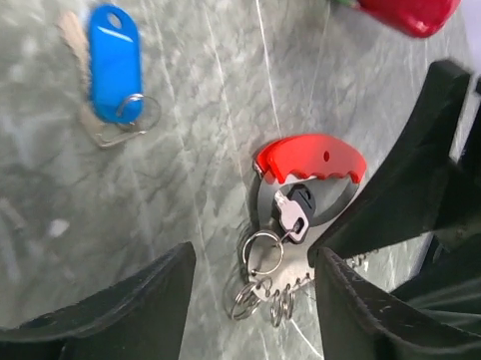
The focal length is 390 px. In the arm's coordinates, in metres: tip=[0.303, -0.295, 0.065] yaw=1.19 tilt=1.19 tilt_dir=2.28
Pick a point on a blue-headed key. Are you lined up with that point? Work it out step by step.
Blue-headed key: at (114, 61)
Where the gripper would land, going straight down: (172, 250)
Offset right in the picture: about -0.037 m
Offset up in the picture: about 0.077 m
Picture right, in the arm's axes = (cos(yaw), sin(yaw)) = (cos(1.19), sin(1.19)) = (0.372, 0.928)
Picture up, in the arm's axes = (-sin(yaw), cos(yaw)) = (-0.928, 0.372)
Move = offset right * picture right + offset up * picture up = -0.037 * (0.372, 0.928) + 0.077 * (-0.928, 0.372) = (-0.085, -0.006) m
New position = tip + move = (0.303, -0.295) + (-0.085, -0.006) = (0.218, -0.301) m
Length of the move = sqrt((-0.085)^2 + (-0.006)^2) = 0.085 m
Lined up (within 0.02 m)? 0.085 >= 0.02, so no
